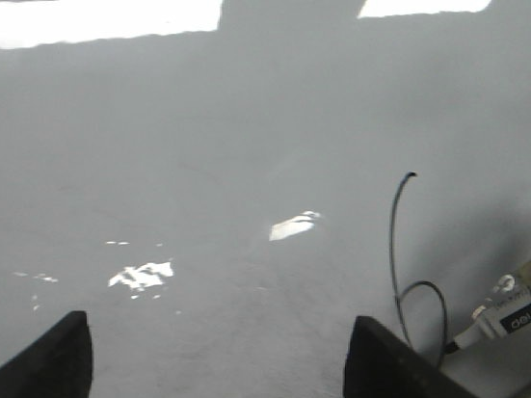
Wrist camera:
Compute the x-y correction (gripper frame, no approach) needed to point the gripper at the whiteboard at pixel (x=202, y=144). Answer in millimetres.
8 millimetres to the left, then 23 millimetres up.
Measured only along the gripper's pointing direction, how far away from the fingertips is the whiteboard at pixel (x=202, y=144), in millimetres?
Roughly 128 millimetres.
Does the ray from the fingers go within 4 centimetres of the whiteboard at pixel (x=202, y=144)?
Yes.
